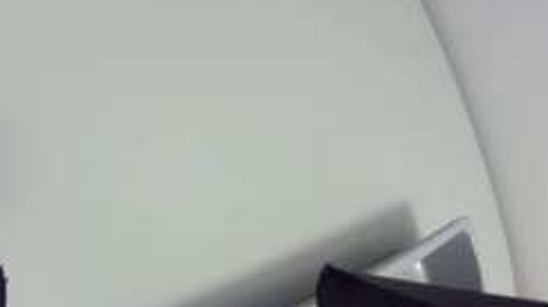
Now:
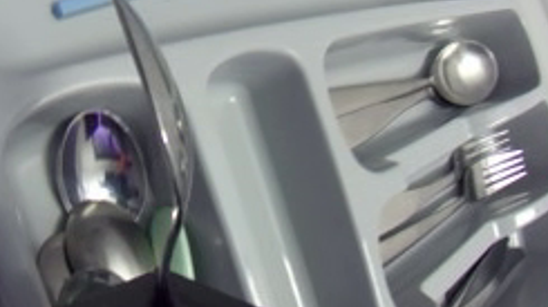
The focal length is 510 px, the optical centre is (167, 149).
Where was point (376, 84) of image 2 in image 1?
out of view
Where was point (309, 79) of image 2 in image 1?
out of view
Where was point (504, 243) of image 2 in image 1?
out of view
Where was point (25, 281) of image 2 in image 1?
out of view
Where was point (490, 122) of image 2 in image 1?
out of view
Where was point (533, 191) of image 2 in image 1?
out of view
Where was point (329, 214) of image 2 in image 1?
out of view
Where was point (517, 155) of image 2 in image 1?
out of view
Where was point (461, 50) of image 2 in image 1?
out of view
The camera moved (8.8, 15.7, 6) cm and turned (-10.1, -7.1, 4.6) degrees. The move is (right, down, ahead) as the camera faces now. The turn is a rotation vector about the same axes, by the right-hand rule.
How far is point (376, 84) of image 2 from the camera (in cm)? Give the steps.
Same point in image 1: out of view, so can't triangulate
Depth by eye ≈ 26.1 cm
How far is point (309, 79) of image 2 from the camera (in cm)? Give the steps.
Same point in image 1: out of view, so can't triangulate
Depth by eye ≈ 17.7 cm
